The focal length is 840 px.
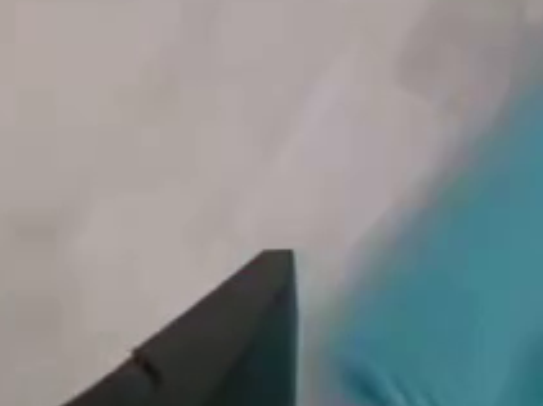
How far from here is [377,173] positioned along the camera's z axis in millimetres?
194

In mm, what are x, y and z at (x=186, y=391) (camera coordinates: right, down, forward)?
(-7, 15, 69)

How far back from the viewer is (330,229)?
0.188m

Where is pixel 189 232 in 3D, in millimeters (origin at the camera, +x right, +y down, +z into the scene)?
(-17, 6, 181)

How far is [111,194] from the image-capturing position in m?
0.179

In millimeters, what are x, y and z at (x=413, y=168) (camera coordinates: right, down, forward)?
(34, -8, 197)

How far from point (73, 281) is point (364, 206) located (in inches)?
2.57

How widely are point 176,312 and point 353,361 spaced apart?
1.54 inches

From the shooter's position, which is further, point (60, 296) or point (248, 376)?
point (60, 296)

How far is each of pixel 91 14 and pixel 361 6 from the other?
0.066m

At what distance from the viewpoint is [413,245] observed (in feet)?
0.625

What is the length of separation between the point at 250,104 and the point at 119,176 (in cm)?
3.4

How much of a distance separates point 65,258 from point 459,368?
8.7 cm

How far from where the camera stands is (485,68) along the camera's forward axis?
0.210 m

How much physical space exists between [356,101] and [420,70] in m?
0.020

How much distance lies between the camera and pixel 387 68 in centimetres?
20.3

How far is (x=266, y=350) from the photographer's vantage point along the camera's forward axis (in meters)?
0.089

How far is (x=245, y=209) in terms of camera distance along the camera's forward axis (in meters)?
0.185

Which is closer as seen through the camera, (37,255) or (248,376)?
(248,376)

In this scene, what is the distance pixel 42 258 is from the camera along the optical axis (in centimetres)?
17.2
